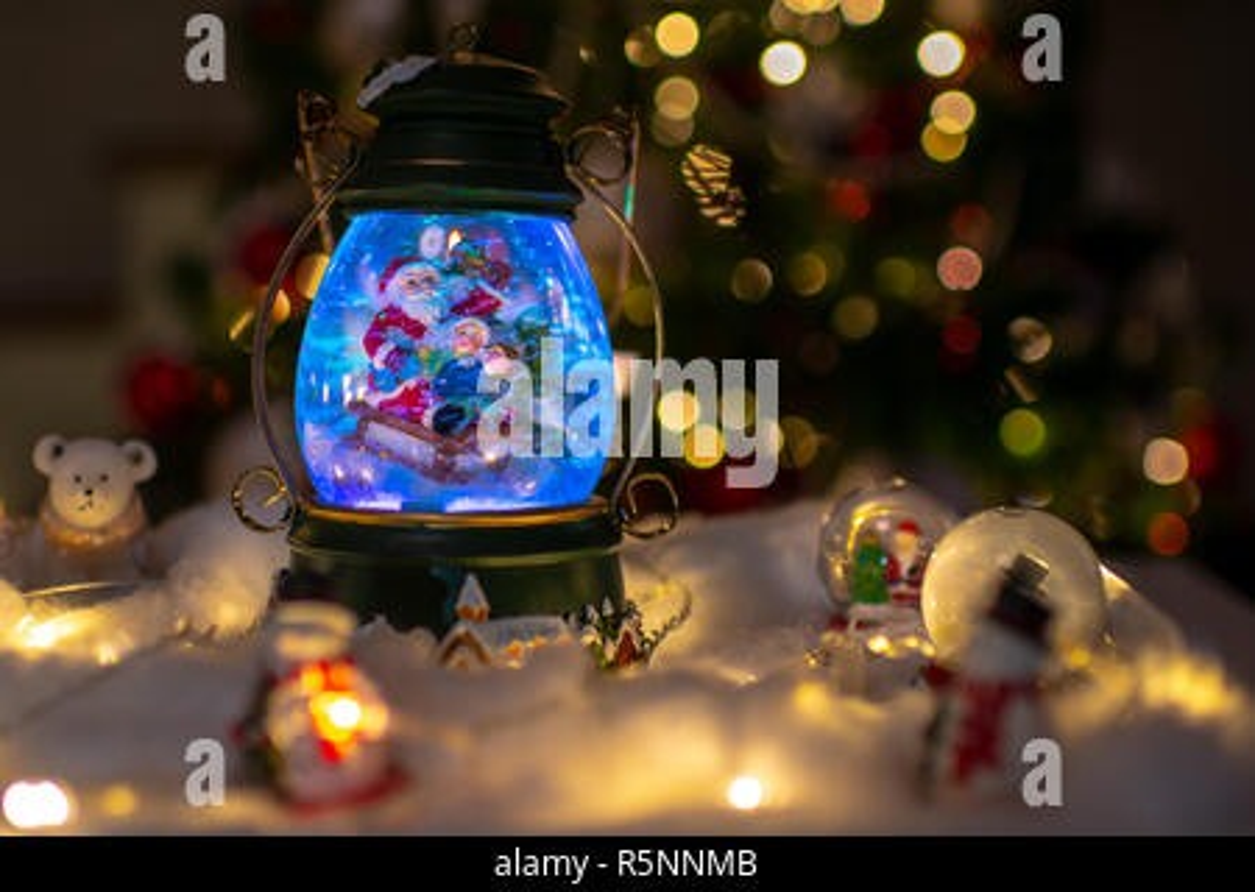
[request] how far away is the glowing blue globe seen at (455, 366) from the camera in this shot
(in cm) Format: JSON
[reply] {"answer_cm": 71.9}
[request] Estimate depth: the glass ball ornament seen at (991, 564). (in cm) Format: JSON
[reply] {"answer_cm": 68.3}
[request] From the camera, how far is the white bear figurine seen at (87, 514) (cm)? Format: JSON
[reply] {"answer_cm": 81.2}
